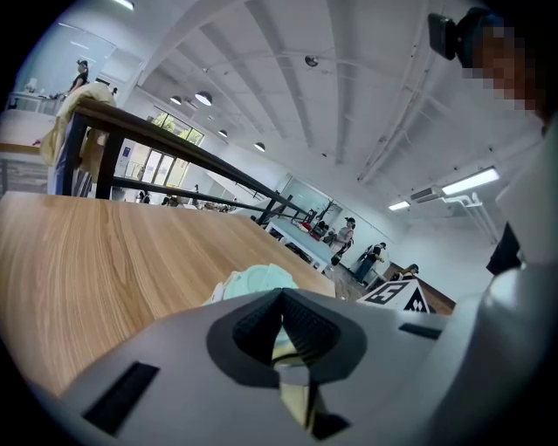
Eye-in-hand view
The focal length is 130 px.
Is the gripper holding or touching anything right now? There is a pale mint-green object right at the tips of the dark ribbed fingers, but it's hard to tell whether they are actually touching it.
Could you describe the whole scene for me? This is a tilted, wide-angle view from a gripper with dark ribbed fingers, pointed across a light brown table with a pale mint-green object on it. Behind it is a large white room with beams and lights on the ceiling, and windows on the far side. Several people are standing at other work areas in the background.
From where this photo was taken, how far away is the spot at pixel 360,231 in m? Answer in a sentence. I'd estimate 5.1 meters.
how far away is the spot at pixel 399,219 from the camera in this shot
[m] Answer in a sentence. I'd estimate 4.5 meters.
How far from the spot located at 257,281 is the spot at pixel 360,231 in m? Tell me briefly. About 6.0 meters, straight-line.
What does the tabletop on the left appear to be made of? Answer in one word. Wood
